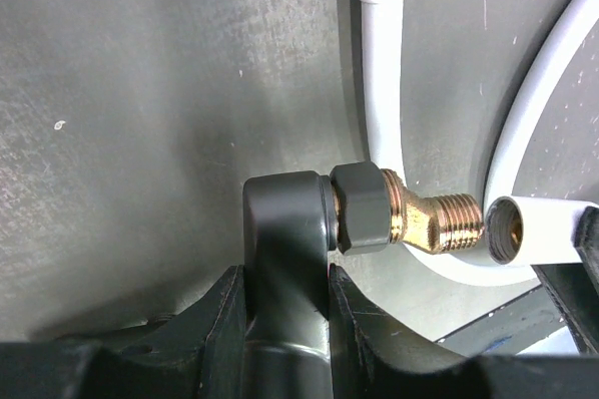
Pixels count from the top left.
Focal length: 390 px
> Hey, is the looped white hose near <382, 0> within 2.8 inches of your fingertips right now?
No.
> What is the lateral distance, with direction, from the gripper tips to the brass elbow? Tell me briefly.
Roughly 1.9 inches to the right for the brass elbow.
